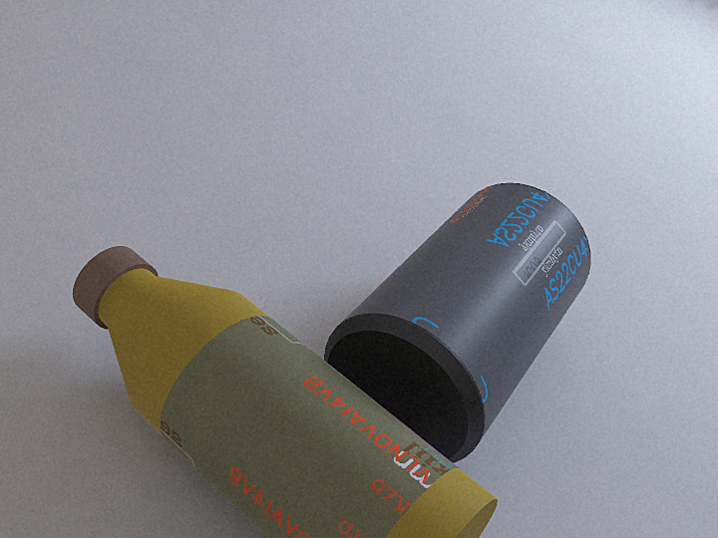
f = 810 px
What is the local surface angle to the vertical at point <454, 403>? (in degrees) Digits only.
0

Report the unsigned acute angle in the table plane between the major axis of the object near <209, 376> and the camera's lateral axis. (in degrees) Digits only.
41

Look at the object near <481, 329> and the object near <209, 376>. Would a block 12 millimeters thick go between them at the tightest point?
No

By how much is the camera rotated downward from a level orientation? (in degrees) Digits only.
40

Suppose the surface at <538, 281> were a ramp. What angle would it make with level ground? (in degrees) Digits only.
38

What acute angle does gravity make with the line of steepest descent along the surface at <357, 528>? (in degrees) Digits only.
46

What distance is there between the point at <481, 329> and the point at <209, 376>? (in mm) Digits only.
94

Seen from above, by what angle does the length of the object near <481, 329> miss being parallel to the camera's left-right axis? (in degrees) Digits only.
58

